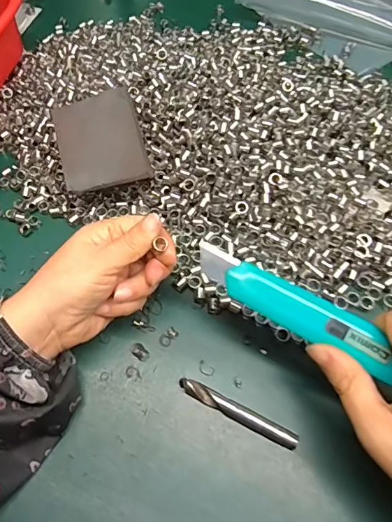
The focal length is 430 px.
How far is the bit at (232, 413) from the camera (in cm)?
28.1
